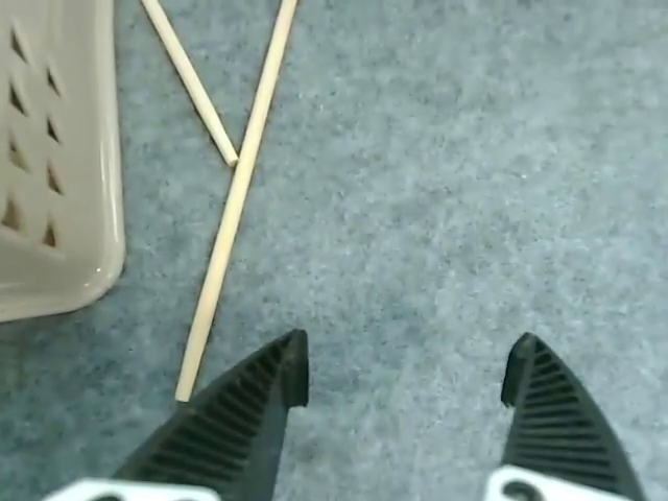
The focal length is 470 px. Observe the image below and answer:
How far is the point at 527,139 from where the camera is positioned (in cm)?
18.1

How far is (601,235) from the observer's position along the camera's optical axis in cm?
16.8

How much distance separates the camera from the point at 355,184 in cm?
17.8

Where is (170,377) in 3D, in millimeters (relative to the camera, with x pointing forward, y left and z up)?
(156, 58, -42)

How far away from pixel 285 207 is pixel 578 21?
0.146m

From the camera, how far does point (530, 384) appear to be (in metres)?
0.101

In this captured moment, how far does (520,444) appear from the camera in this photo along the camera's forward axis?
0.087m

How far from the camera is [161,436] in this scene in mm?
85

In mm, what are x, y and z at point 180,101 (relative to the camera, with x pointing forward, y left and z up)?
(191, 68, 60)

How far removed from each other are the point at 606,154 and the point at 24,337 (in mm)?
219

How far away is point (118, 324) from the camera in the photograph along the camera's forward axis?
163mm

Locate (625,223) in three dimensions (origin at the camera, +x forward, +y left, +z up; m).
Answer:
(0.169, -0.099, 0.010)

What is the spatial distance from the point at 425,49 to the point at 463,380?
133 mm

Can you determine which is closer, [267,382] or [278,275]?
[267,382]

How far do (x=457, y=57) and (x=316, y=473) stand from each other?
6.52 inches

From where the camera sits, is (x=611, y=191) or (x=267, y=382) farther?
(x=611, y=191)

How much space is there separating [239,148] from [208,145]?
0.041ft

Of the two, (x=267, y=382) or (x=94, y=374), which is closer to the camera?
(x=267, y=382)

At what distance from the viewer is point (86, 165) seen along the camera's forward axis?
16.7 cm

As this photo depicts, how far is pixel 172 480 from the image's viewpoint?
0.078m

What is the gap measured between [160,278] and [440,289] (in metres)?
0.099
